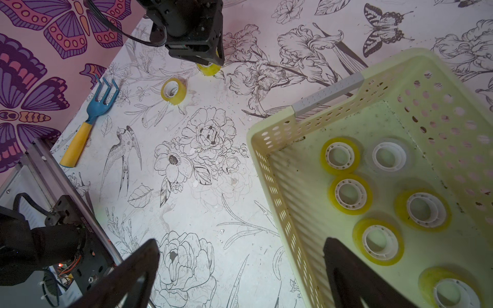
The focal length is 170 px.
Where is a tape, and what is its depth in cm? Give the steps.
Pixel: (387, 256)
Edge pixels: (365, 257), (392, 225)
Size in the image = sqrt((392 - 365)^2 + (257 - 225)^2) = 42 px
Physical size: about 4.8 cm
Depth = focal length * physical size / size in the image = 170 * 4.8 / 42 = 19.4 cm
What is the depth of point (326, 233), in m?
0.23
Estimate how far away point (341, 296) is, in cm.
8.3
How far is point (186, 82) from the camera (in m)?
0.37
